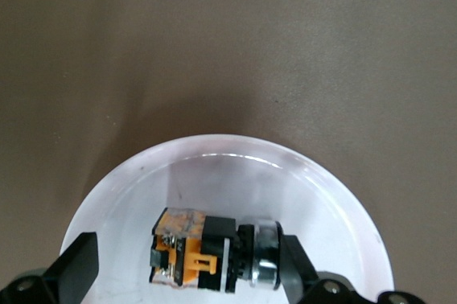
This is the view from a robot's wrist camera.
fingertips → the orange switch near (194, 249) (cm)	1.4
